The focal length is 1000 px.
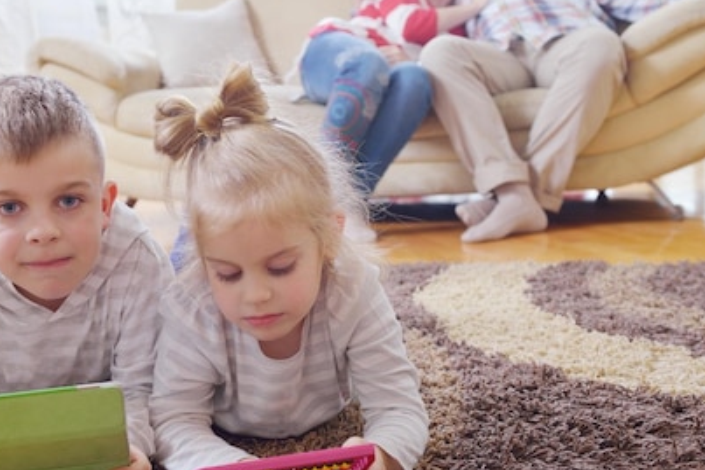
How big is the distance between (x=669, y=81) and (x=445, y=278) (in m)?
0.98

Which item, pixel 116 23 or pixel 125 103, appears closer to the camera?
pixel 125 103

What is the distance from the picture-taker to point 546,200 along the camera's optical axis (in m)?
2.64

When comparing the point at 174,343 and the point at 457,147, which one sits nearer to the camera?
the point at 174,343

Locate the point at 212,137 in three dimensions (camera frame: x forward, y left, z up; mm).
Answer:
(1050, 147, 103)

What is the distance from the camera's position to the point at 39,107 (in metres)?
1.05

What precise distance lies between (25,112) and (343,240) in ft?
1.19

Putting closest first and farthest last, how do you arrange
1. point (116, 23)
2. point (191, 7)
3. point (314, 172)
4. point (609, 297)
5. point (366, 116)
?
point (314, 172) < point (609, 297) < point (366, 116) < point (191, 7) < point (116, 23)

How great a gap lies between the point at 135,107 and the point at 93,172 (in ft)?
6.07

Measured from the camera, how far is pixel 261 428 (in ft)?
3.80

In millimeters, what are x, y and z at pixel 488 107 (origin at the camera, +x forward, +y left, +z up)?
(2601, -353, 331)

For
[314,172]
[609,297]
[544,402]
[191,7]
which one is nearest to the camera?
[314,172]

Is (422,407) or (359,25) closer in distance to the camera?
(422,407)

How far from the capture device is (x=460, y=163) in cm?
273

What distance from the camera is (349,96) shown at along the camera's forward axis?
2.47 m

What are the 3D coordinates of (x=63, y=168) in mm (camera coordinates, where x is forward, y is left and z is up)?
(1047, 303, 70)

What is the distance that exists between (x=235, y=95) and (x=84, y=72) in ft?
6.50

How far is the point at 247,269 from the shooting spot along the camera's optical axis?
1003 mm

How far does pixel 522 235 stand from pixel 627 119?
434 millimetres

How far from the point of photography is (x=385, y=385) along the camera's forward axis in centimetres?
110

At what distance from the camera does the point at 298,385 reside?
1121 mm

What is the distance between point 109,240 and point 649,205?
2123 mm

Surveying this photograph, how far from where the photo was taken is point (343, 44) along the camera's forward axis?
2632mm
